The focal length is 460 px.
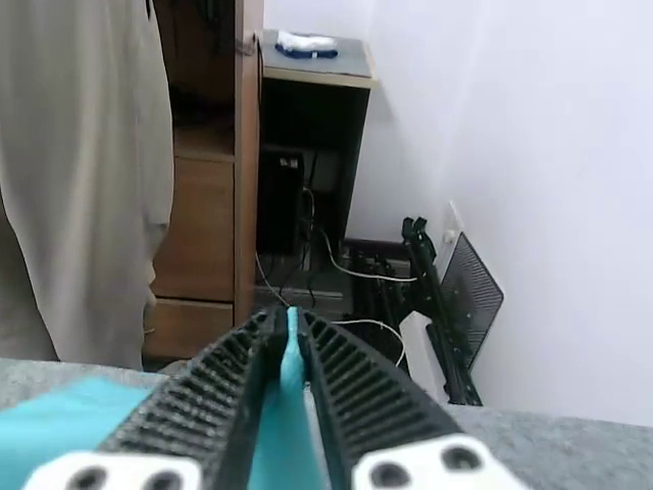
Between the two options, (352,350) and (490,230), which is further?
(490,230)

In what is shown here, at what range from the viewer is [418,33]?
1.030 m

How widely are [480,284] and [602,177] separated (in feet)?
1.353

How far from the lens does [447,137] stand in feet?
3.792

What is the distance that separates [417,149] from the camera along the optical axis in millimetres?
1192

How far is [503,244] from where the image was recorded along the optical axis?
872mm

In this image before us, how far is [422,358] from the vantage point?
1064mm

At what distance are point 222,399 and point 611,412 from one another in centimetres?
65.0

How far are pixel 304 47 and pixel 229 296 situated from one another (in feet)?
1.858

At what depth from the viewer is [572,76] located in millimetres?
640

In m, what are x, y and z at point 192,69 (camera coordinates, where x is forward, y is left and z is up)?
(0.913, 0.251, 0.329)

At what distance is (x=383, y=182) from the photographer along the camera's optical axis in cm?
127.2

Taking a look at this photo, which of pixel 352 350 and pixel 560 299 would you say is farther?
pixel 560 299

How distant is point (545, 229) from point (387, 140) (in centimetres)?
55.3

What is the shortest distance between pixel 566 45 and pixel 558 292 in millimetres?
354

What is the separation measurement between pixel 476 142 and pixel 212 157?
1.779 ft

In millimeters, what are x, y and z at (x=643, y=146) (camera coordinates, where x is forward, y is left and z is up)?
(515, -358, 102)

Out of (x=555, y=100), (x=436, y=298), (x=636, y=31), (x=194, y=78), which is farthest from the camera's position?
(x=436, y=298)

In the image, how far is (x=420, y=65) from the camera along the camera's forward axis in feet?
3.507

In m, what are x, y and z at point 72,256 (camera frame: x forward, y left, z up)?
(0.552, 0.293, -0.022)

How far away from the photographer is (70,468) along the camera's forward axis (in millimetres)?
72

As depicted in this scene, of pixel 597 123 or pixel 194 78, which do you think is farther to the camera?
pixel 194 78

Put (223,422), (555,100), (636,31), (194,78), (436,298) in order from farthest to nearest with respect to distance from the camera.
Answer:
1. (436,298)
2. (194,78)
3. (555,100)
4. (636,31)
5. (223,422)
